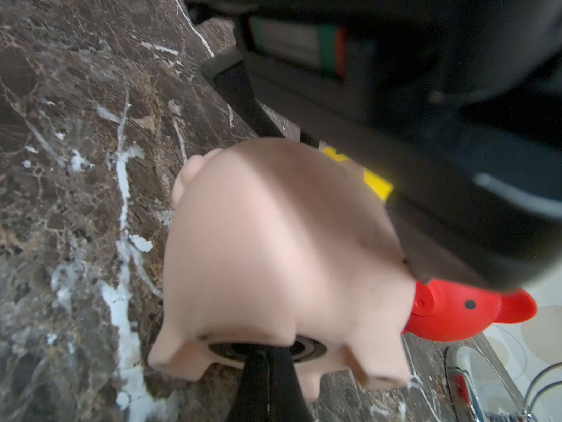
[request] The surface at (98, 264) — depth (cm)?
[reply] 10.8 cm
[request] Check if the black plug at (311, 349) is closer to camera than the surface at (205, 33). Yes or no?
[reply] yes
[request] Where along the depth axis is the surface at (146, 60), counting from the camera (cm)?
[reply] 19.6 cm
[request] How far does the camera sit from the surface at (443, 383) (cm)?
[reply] 27.2 cm
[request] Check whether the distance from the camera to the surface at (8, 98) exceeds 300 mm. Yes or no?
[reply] no
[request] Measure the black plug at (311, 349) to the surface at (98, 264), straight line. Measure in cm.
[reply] 10.3 cm
